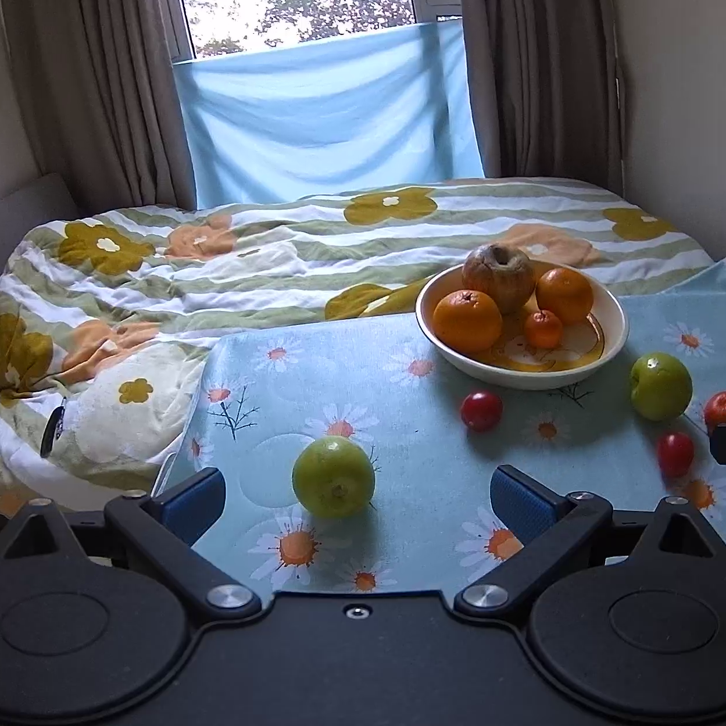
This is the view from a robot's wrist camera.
After spinning the image a full circle, would the white bowl @ 608,313 lie right or left of centre?
Right.
The white bowl @ 608,313 would end up on which side, right or left, if the picture were turned through 360°?
Right.
